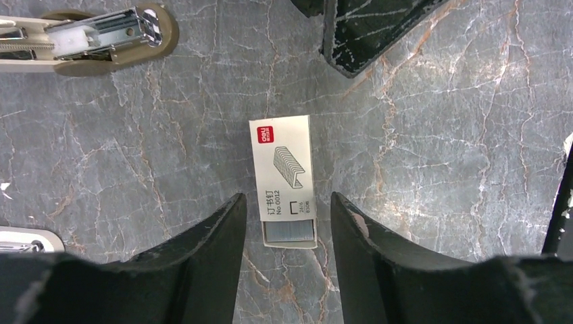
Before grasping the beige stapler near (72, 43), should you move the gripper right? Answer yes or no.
No.
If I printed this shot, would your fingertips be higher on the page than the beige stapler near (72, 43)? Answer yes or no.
No.
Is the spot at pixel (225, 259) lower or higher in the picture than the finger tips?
Lower.
